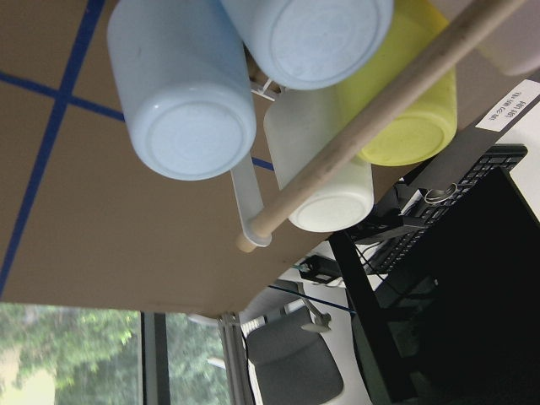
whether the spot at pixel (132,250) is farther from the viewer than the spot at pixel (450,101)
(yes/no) Yes.
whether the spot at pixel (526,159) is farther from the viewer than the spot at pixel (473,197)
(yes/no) Yes.
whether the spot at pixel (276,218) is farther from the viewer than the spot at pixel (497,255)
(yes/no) No.
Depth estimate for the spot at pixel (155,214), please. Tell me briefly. Looks like 475 millimetres.
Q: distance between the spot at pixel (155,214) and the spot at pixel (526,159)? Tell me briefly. ~687 millimetres
